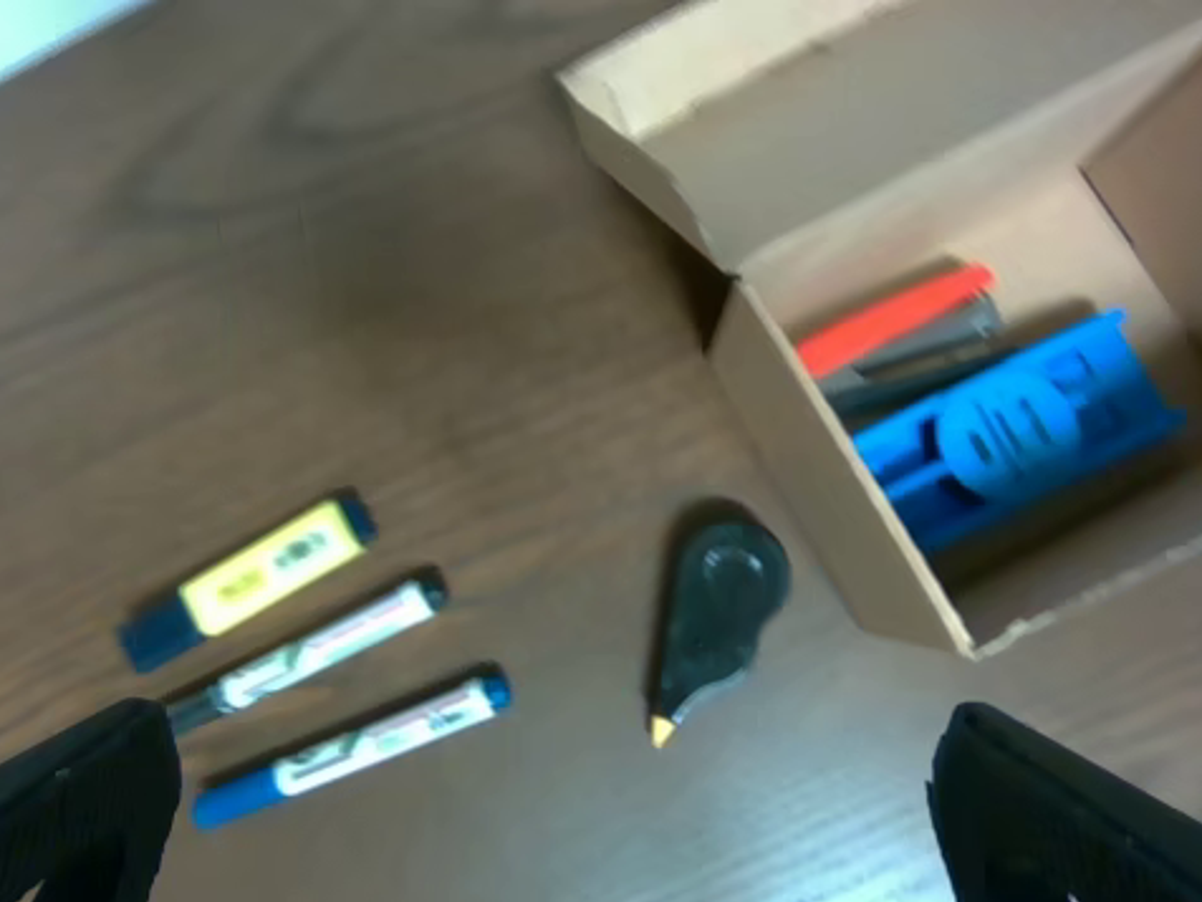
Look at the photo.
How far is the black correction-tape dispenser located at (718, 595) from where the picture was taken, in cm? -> 33.0 centimetres
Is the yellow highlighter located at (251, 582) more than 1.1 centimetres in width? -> yes
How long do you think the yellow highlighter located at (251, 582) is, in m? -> 0.116 metres
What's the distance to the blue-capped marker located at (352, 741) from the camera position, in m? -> 0.333 metres
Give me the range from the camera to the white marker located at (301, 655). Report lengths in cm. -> 34.0 centimetres
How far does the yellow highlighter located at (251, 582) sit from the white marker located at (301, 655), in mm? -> 38 millimetres
